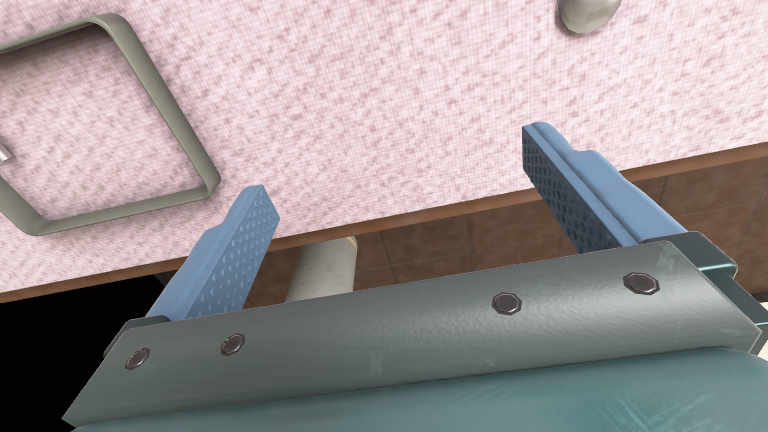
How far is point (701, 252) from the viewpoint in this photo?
70 mm

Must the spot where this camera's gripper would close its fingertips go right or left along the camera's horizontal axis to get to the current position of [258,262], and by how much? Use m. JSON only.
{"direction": "left", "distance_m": 0.052}

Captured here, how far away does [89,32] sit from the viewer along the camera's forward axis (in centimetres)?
22.4

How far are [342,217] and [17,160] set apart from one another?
0.262m

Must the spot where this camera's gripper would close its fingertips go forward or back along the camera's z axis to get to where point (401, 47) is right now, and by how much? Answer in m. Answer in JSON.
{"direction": "forward", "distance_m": 0.076}

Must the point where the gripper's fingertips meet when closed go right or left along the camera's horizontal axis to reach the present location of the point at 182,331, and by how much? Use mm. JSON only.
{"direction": "left", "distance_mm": 44}

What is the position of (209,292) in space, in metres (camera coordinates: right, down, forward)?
(-0.054, 0.024, 0.107)

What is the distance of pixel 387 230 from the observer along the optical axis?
4.165 ft

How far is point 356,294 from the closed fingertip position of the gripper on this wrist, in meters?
0.090

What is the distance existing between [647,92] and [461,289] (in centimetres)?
26.7

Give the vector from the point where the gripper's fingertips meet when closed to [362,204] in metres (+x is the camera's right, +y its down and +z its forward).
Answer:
(-0.021, 0.007, 0.149)

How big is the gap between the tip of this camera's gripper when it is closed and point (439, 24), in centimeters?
12.8

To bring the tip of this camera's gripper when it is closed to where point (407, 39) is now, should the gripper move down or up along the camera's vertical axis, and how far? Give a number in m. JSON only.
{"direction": "up", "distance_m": 0.097}

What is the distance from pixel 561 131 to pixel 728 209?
1.415m

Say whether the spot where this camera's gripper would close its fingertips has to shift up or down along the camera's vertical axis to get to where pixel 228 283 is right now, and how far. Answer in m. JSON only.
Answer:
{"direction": "down", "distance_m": 0.040}

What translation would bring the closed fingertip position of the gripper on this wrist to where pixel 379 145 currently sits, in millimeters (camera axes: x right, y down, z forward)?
(-6, -37, 117)

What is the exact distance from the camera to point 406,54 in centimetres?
23.0

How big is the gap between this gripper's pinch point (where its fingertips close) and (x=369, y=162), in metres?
0.129

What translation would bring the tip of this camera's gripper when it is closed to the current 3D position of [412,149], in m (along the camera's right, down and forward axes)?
(0.019, -0.034, 0.118)

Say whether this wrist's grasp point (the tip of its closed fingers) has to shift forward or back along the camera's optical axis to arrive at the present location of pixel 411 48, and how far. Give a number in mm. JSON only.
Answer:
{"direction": "forward", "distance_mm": 76}
